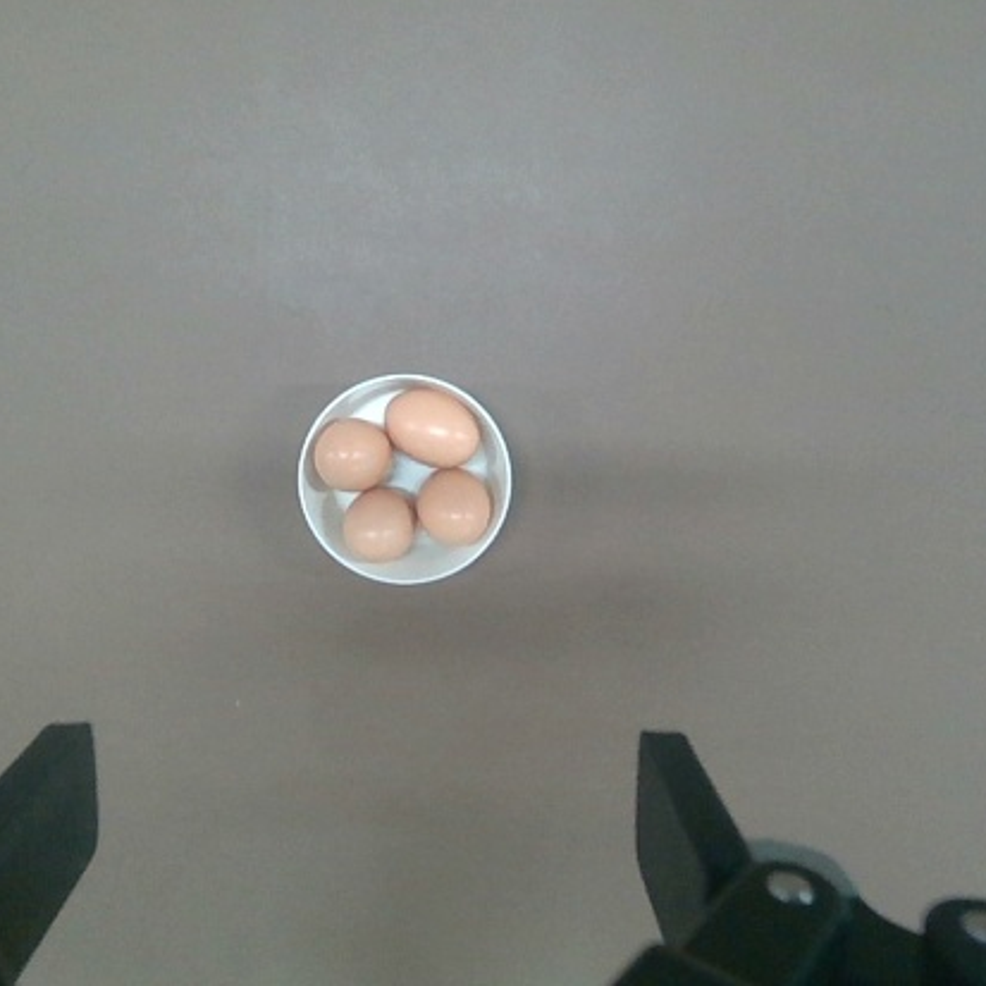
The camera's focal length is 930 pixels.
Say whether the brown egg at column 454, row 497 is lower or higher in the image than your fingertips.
In the image, the brown egg at column 454, row 497 appears higher than the fingertips.
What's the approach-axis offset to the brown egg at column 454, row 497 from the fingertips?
355 mm ahead.
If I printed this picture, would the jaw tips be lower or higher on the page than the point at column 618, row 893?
In the picture, the jaw tips appear higher than the point at column 618, row 893.
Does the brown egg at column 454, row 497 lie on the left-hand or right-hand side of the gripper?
Right, that's it.
